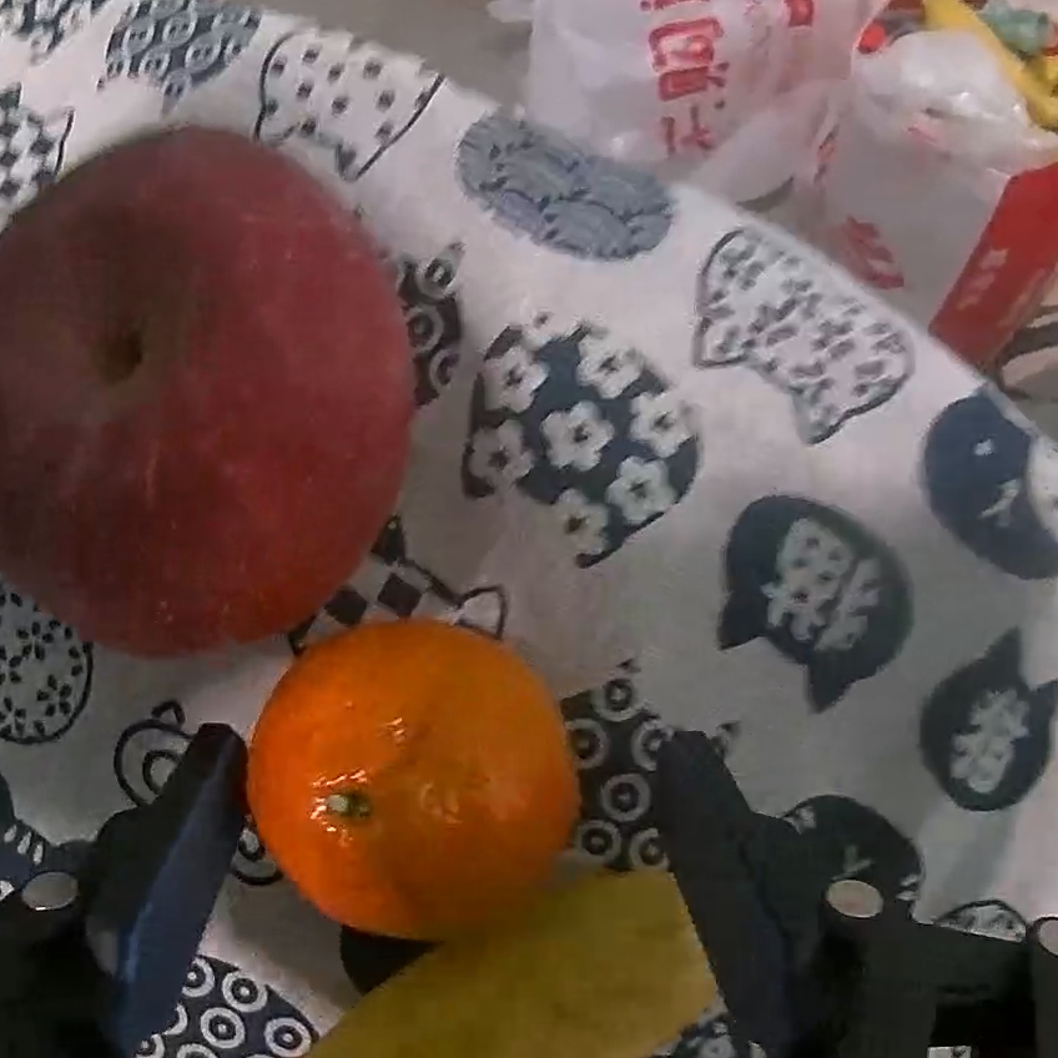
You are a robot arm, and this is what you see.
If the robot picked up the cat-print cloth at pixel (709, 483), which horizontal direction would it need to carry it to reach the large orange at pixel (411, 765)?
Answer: left
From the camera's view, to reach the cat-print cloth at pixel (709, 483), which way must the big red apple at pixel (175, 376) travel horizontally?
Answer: right
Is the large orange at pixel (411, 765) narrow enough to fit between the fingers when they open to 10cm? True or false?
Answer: True.
